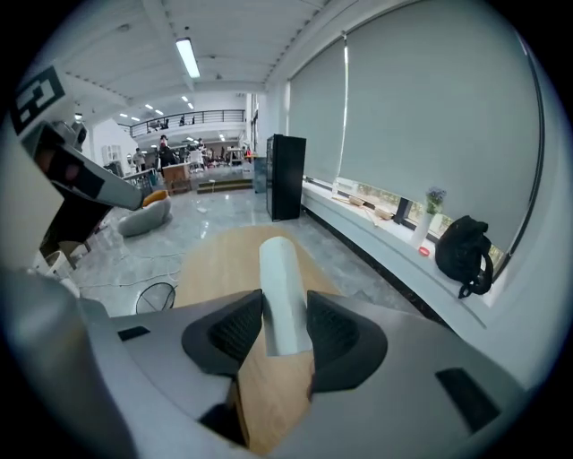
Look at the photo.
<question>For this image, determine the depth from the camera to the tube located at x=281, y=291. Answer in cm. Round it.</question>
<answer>10</answer>
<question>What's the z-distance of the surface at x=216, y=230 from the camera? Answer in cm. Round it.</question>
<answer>154</answer>
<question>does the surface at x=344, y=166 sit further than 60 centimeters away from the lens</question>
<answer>Yep</answer>
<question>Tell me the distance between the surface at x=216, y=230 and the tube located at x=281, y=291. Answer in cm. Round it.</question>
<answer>167</answer>
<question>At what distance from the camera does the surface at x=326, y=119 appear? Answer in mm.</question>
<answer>1526</answer>
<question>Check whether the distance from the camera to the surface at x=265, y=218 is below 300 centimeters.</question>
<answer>Yep</answer>
